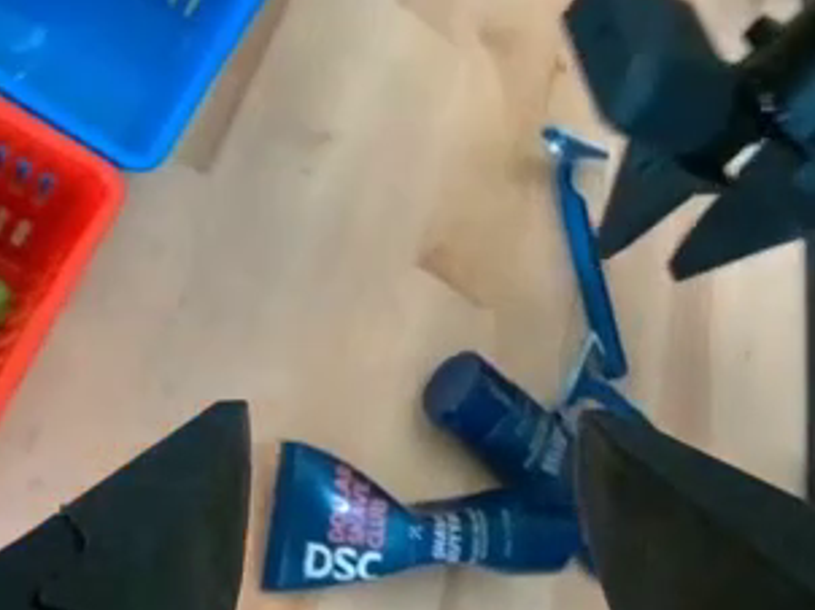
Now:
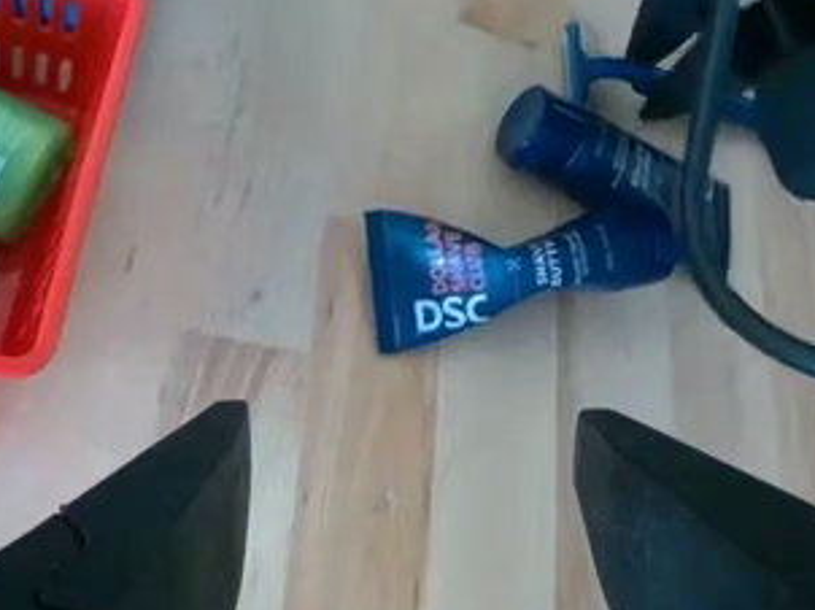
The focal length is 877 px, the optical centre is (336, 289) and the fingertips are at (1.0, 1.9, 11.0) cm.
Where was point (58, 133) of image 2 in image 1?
out of view
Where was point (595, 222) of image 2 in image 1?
[501, 505]
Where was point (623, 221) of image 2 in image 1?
[527, 509]
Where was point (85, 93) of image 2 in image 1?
[36, 256]
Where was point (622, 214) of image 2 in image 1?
[527, 502]
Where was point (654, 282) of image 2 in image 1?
[545, 574]
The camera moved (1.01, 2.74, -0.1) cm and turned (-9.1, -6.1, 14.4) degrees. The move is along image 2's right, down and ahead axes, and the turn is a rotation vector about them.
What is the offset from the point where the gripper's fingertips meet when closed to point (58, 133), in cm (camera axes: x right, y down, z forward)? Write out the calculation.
Same point in image 1: out of view, so can't triangulate
Depth by eye ≈ 24.0 cm
Right of the camera = (x - centre x) * depth / focal length = (58 - 336) * 24.0 / 877 = -7.6 cm
Down from the camera = (y - centre y) * depth / focal length = (133 - 289) * 24.0 / 877 = -4.3 cm
From the fingertips = (right, down, depth) - fingertips = (-7.6, -4.3, 24.0) - (1.0, 1.9, 11.0) = (-8.6, -6.2, 13.0) cm
If I closed now, would that point be between the fingertips? no
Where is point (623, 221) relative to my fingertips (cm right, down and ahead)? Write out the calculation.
Same point in image 1: (527, 509)
Lens distortion: small
Without the rotation = (527, 509) rotated by (9.1, 6.1, -14.4) degrees = (654, 305)
Parallax in y = 305 - 221 = 84 px
Pixels from centre = 305 - 289 = 16 px
Depth = (focal length * move down - pixels from centre * move ahead) / parallax = (877 * 2.74 - 16 * (-0.1)) / 84 = (2402.98 - (-1.6)) / 84 = 2404.58 / 84 = 28.6 cm
Right of the camera = (x - centre x) * depth / focal length = (623 - 336) * 28.6 / 877 = 9.4 cm
Down from the camera = (y - centre y) * depth / focal length = (221 - 289) * 28.6 / 877 = -2.2 cm
From the fingertips = (right, down, depth) - fingertips = (9.4, -2.2, 28.6) - (1.0, 1.9, 11.0) = (8.4, -4.1, 17.6) cm
If I closed now, would that point be between the fingertips? no
